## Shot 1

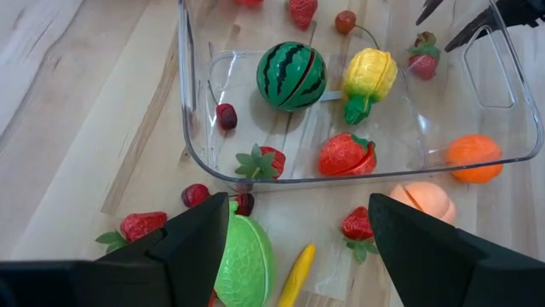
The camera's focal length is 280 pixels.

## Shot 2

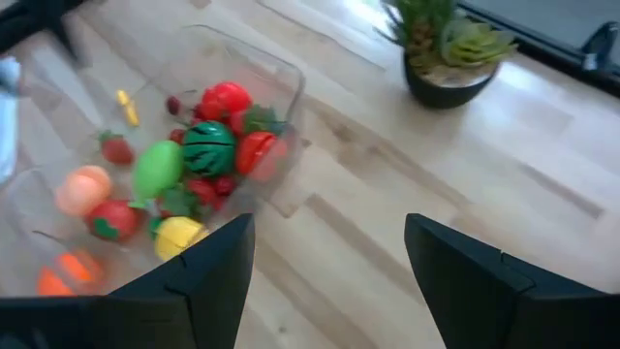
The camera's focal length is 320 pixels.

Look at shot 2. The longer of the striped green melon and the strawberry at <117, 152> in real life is the striped green melon.
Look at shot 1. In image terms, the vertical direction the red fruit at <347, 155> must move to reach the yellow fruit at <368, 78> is up.
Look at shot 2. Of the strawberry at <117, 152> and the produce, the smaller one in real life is the strawberry.
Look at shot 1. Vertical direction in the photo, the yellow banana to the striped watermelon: up.
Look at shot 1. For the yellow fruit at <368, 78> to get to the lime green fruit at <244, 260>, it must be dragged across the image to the left.
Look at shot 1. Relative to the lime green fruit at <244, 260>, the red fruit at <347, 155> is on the right in the image.
